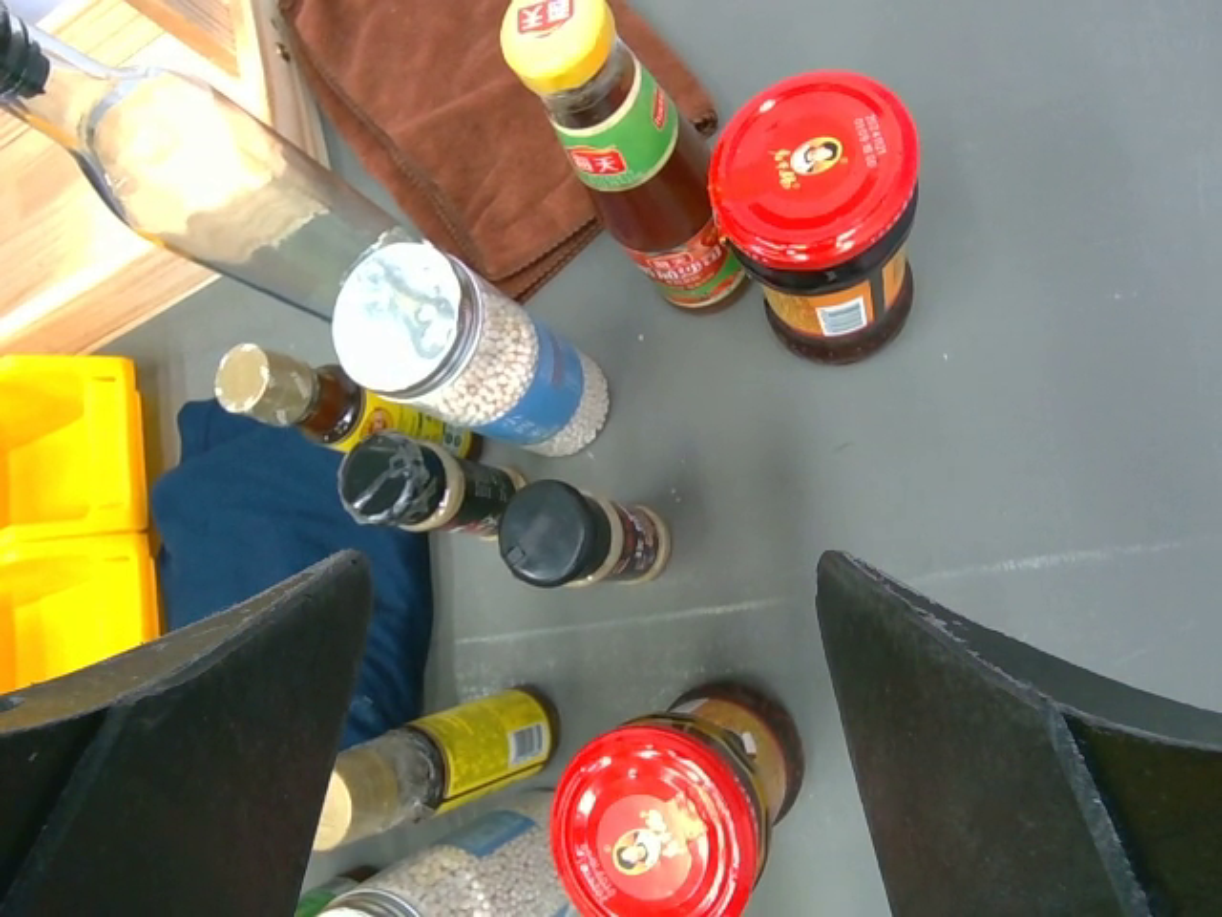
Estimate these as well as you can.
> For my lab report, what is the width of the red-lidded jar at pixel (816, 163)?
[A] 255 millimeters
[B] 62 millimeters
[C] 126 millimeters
B
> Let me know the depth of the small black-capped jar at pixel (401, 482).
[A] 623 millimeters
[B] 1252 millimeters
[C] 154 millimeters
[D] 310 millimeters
D
